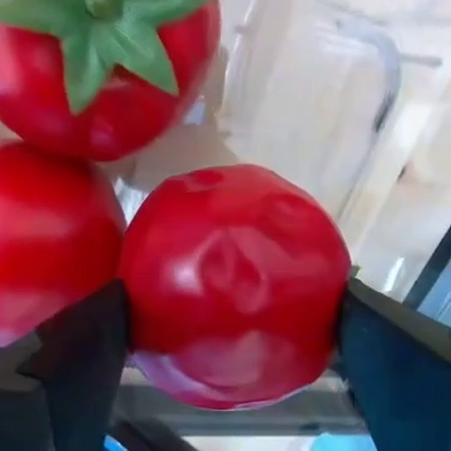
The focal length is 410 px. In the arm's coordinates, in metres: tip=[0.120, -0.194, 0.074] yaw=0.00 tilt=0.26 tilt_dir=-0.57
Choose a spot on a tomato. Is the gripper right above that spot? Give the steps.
Tomato: at (234, 282)
Where the gripper would land: (234, 299)
Offset right in the image ≈ -0.006 m
Offset up in the image ≈ 0.018 m
Image right, in the arm's axes = (cos(yaw), sin(yaw)) = (cos(0.00), sin(0.00)) = (1.000, 0.000)
Image up, in the arm's axes = (-sin(yaw), cos(yaw)) = (0.000, 1.000)
Move = offset right × image right + offset up × image up = -0.006 × (1.000, 0.000) + 0.018 × (0.000, 1.000) = (-0.006, 0.018) m
New position = tip + move = (0.120, -0.194) + (-0.006, 0.018) = (0.114, -0.176) m
Distance to move = √((-0.006)² + 0.018²) = 0.019 m
Lined up (within 0.02 m)? 0.019 < 0.02, so yes
